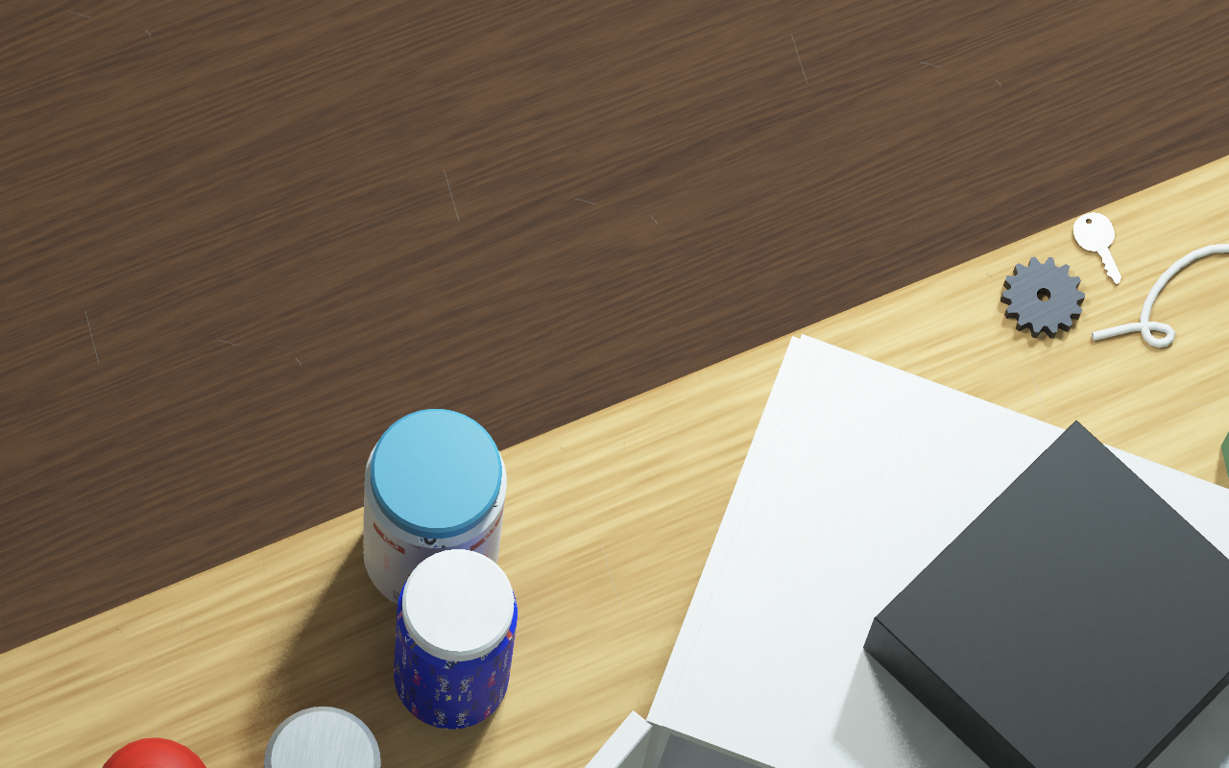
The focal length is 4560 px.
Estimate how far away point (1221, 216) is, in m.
2.867
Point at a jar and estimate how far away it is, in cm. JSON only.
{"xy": [430, 495], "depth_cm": 261.2}
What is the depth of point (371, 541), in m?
2.680
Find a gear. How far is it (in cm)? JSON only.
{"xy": [1036, 308], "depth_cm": 282.7}
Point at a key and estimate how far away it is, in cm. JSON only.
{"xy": [1096, 240], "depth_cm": 285.3}
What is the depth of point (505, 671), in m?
2.663
